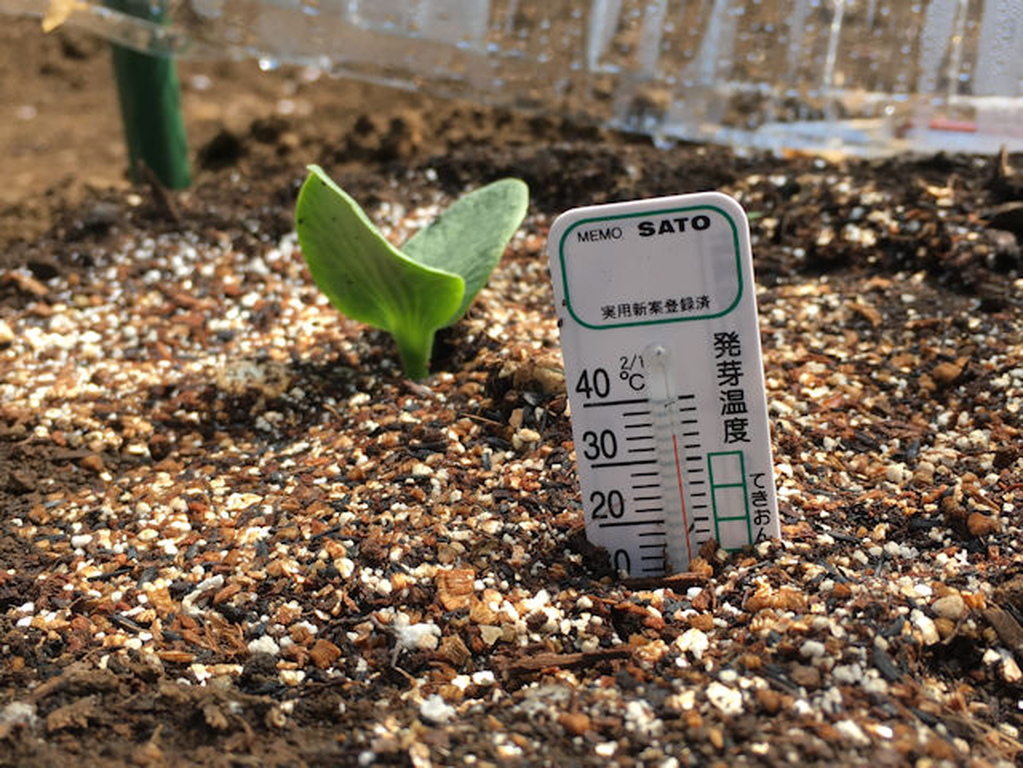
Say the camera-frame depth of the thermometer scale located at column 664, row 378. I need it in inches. About 10.3 inches from the camera.
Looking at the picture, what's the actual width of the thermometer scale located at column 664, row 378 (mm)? I'd say 32 millimetres.
